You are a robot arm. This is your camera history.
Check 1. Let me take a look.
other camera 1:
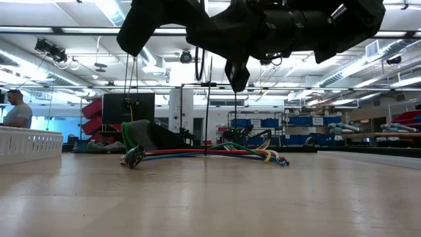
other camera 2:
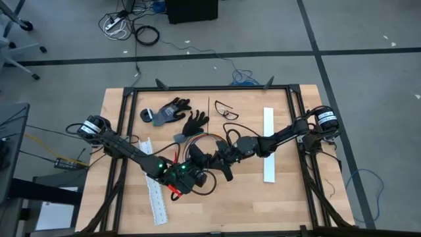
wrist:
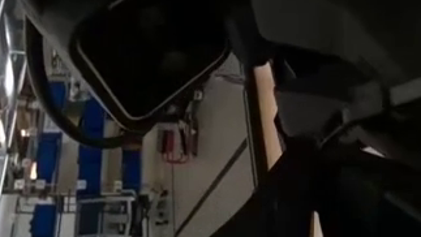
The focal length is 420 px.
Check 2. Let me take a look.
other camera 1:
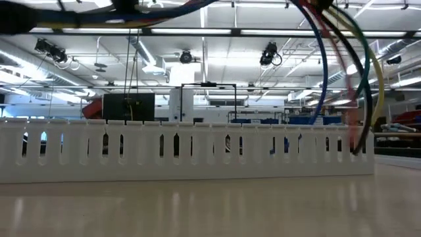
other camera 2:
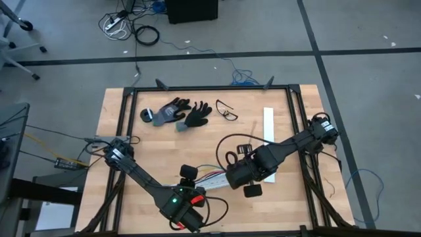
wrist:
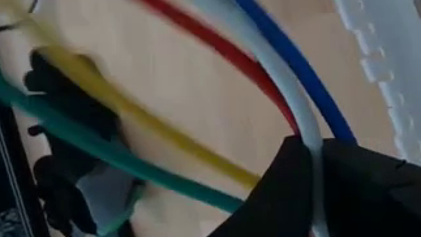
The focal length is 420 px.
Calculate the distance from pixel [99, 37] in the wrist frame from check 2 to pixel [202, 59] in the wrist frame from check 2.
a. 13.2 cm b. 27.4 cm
a. 13.2 cm
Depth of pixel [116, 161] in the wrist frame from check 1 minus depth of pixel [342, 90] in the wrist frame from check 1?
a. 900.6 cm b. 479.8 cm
b. 479.8 cm
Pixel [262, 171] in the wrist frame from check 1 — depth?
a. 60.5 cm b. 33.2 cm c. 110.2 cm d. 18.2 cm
a. 60.5 cm
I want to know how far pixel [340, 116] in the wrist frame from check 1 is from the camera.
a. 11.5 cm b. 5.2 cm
a. 11.5 cm
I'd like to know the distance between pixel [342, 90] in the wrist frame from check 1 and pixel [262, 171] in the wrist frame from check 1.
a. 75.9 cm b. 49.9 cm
b. 49.9 cm
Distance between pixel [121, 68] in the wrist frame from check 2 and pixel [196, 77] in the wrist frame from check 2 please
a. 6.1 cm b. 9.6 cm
b. 9.6 cm
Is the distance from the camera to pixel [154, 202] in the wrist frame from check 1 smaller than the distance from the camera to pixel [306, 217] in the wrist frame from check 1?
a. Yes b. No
b. No
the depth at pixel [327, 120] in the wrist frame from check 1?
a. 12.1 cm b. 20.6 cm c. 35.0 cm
a. 12.1 cm
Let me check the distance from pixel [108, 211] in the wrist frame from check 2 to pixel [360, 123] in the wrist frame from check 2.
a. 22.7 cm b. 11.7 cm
a. 22.7 cm
